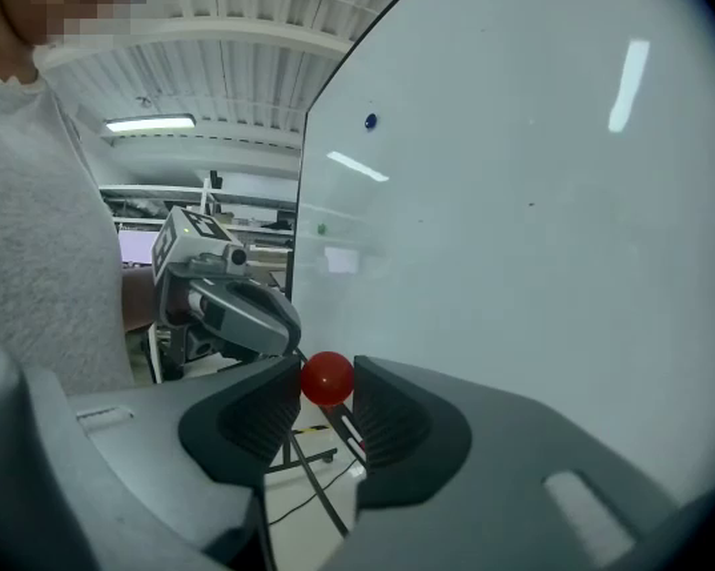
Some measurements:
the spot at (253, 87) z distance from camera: 1.3 meters
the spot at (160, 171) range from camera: 2.0 meters
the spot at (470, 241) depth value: 0.2 meters
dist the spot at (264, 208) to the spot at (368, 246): 2.8 meters
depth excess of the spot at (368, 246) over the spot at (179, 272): 0.2 meters
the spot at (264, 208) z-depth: 2.6 meters
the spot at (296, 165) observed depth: 2.7 meters
